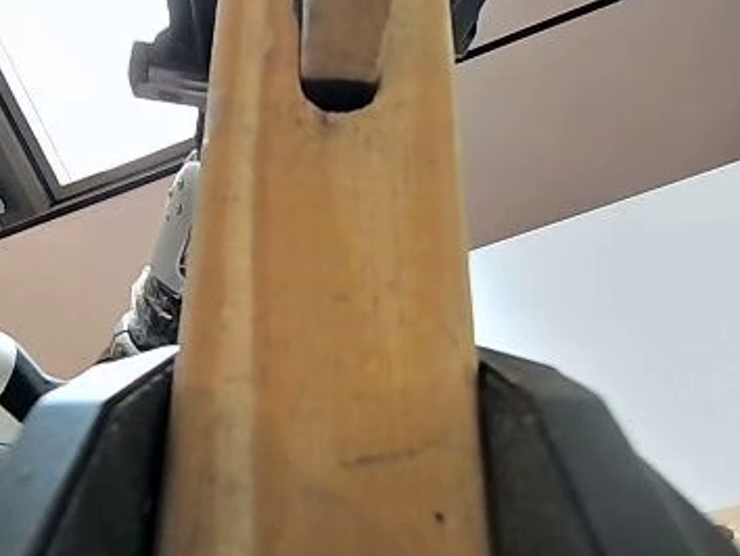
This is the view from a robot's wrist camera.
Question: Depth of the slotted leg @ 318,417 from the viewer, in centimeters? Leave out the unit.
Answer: 8.1

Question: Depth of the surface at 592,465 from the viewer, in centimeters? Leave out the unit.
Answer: 6.5

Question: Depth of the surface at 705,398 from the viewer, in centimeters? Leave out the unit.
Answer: 42.4

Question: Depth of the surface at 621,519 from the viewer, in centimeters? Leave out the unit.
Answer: 5.9

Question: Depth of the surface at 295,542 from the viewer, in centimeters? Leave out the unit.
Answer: 7.4

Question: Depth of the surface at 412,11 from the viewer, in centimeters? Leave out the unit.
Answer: 10.9

